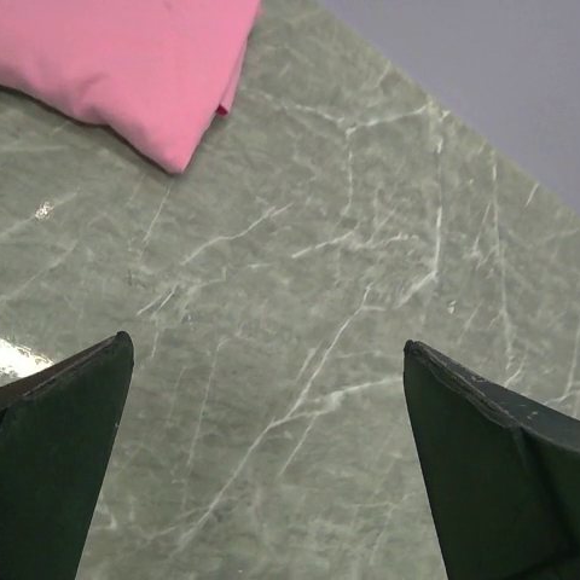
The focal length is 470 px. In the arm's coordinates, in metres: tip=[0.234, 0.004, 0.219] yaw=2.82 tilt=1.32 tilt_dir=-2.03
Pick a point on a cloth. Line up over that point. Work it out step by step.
Cloth: pixel (148, 69)
Going straight down, the gripper lands at: (124, 422)
Offset right in the image ≈ -0.032 m, after correcting for the viewing angle (in raw pixels, the point is right of the landing spot)
Offset up in the image ≈ 0.257 m
Image right, in the arm's axes = (cos(yaw), sin(yaw)) = (cos(2.82), sin(2.82)) = (-0.949, 0.316)
Image up, in the arm's axes = (-sin(yaw), cos(yaw)) = (-0.316, -0.949)
Move = offset right * image right + offset up * image up = -0.032 * (-0.949, 0.316) + 0.257 * (-0.316, -0.949) = (-0.051, -0.254) m
New position = tip + move = (0.234, 0.004) + (-0.051, -0.254) = (0.183, -0.250) m
Length of the move = sqrt((-0.051)^2 + (-0.254)^2) = 0.259 m
Lined up before the move (within 0.02 m)? 0.259 >= 0.02, so no
